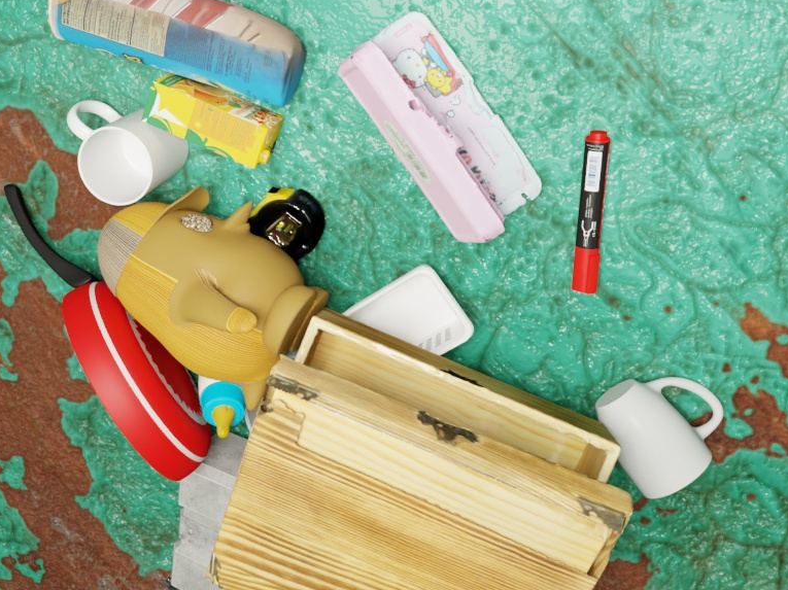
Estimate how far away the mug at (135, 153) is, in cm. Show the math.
Opposite edges: (77, 153), (188, 153)
Actual span: about 10.4 cm
Apparent span = 188 - 77 = 111 px
Focal length: about 950 px
Depth = focal length * actual span / apparent span = 950 * 10.4 / 111 = 89.0 cm
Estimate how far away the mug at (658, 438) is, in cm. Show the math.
Opposite edges: (597, 417), (722, 417)
Actual span: about 11.4 cm
Apparent span = 722 - 597 = 125 px
Depth = focal length * actual span / apparent span = 950 * 11.4 / 125 = 86.6 cm
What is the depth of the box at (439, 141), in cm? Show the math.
Opposite edges: (367, 41), (502, 232)
Actual span: about 20.5 cm
Apparent span = sqrt((502 - 367)^2 + (232 - 41)^2) = 234 px
Depth = focal length * actual span / apparent span = 950 * 20.5 / 234 = 83.2 cm
